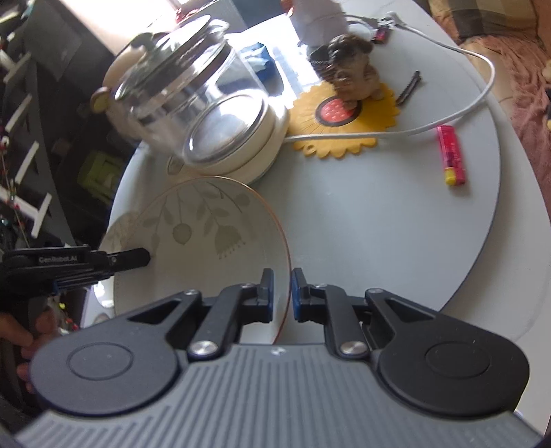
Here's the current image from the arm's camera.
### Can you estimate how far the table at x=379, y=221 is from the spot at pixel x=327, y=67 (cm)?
22.9

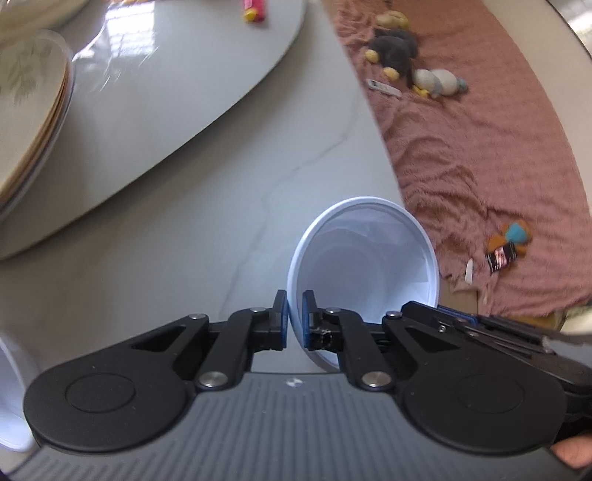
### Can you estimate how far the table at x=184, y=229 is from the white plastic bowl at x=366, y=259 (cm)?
14.0

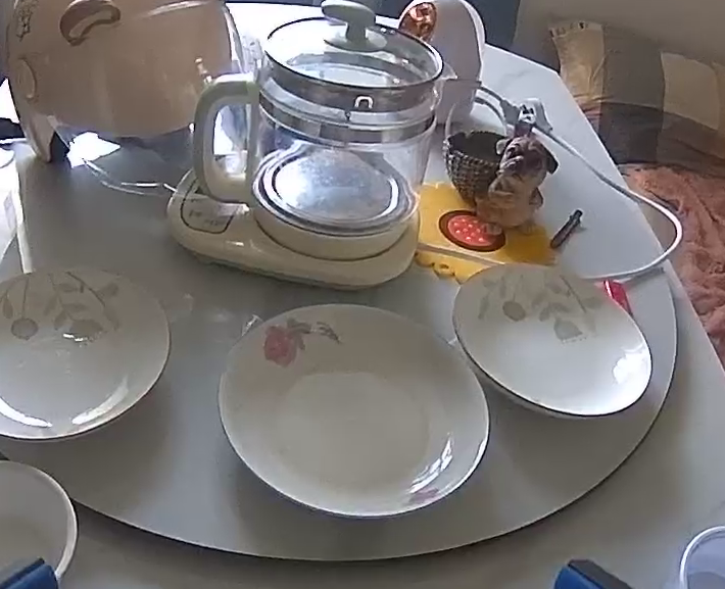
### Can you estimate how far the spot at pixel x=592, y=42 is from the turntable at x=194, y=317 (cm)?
158.0

